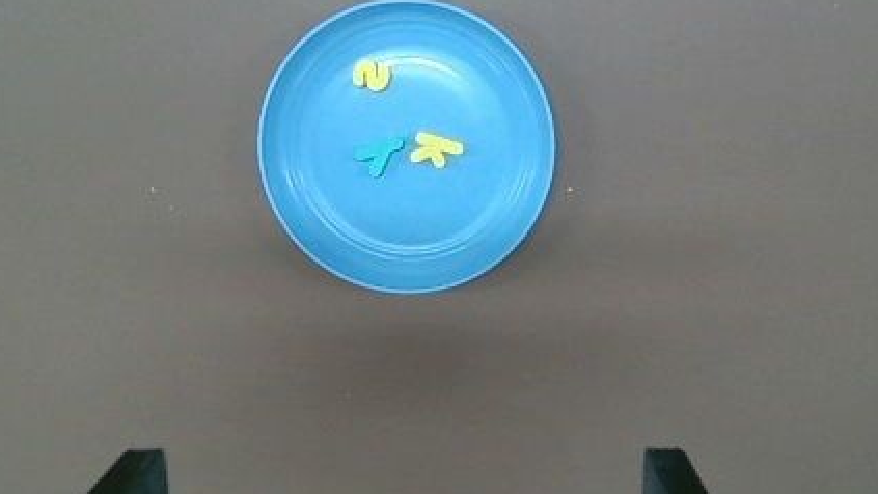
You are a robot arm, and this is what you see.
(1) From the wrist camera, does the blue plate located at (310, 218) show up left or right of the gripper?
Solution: Easy: left.
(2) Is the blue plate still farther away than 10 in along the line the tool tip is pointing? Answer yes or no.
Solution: yes
